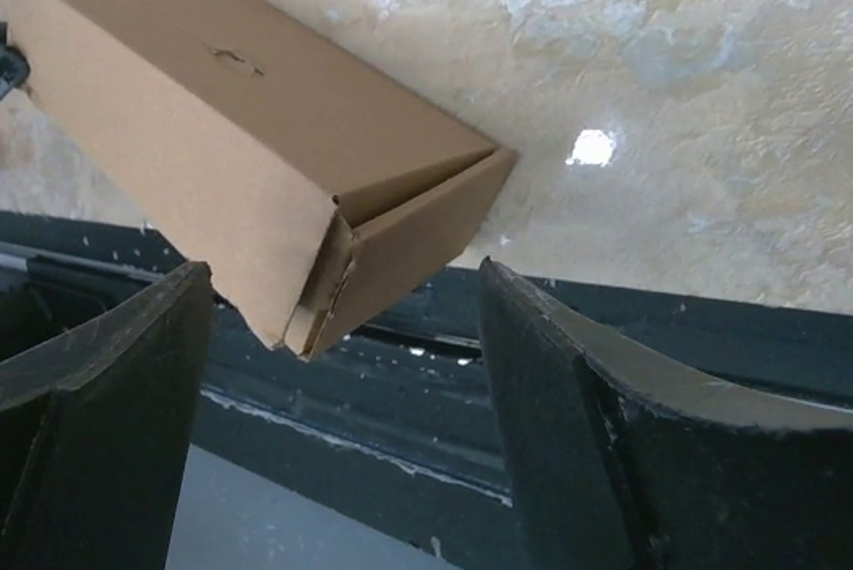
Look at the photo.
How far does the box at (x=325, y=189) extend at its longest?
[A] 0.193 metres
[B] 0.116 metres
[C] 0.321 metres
A
